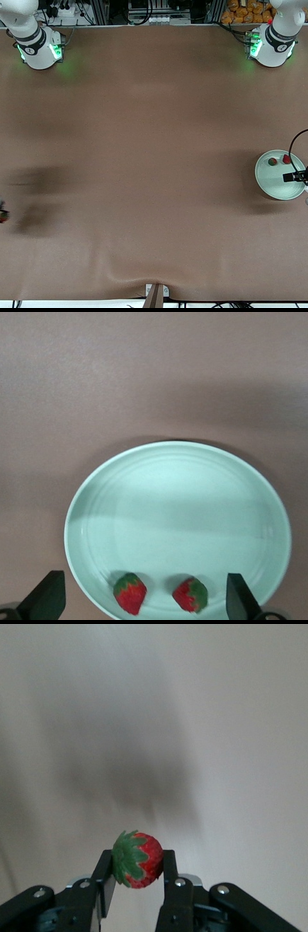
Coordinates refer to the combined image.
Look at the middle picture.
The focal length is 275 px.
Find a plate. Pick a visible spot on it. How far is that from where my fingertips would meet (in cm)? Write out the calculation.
Where the fingertips would meet: pixel (146, 588), depth ≈ 16.4 cm
Plate: pixel (176, 464), depth ≈ 23.7 cm
Ahead = object depth - fingertip depth = 23.7 - 16.4 = 7.3 cm
Right of the fingertips ≈ 2.2 cm
Down from the fingertips ≈ -8.0 cm
Distance = √(ahead² + right² + down²) = √(7.3² + 2.2² + (-8.0)²) = 11.1 cm
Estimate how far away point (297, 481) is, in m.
0.243
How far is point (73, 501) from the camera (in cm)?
23.2
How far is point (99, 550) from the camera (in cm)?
26.8
